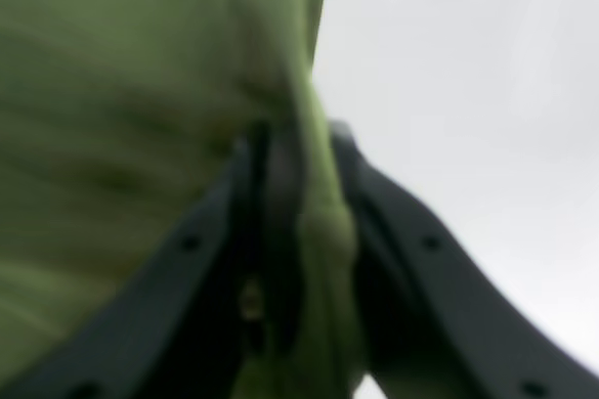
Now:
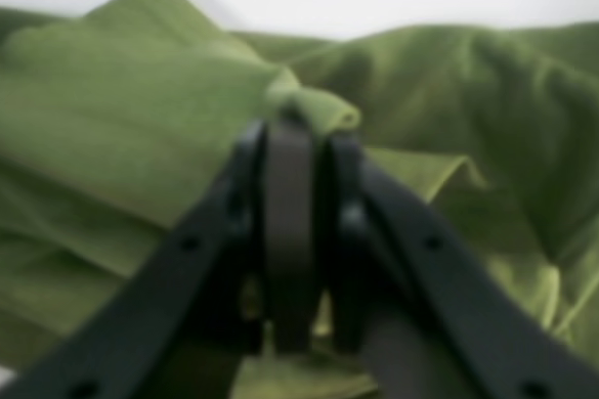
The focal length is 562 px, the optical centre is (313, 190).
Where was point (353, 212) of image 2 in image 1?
on the gripper
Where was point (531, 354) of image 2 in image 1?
on the gripper
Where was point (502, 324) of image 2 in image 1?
on the gripper
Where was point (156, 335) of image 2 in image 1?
on the gripper
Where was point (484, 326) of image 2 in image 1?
on the gripper
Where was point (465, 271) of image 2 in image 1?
on the gripper
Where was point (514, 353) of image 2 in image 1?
on the gripper
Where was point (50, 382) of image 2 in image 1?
on the gripper
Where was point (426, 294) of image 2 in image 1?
on the gripper
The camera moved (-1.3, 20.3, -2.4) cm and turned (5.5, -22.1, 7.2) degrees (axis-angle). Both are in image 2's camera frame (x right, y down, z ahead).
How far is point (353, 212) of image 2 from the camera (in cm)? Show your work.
In image 1: it moves with the camera, so can't triangulate
Estimated depth ≈ 9.4 cm
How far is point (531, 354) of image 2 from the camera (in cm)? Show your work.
In image 1: it moves with the camera, so can't triangulate
Estimated depth ≈ 6.3 cm
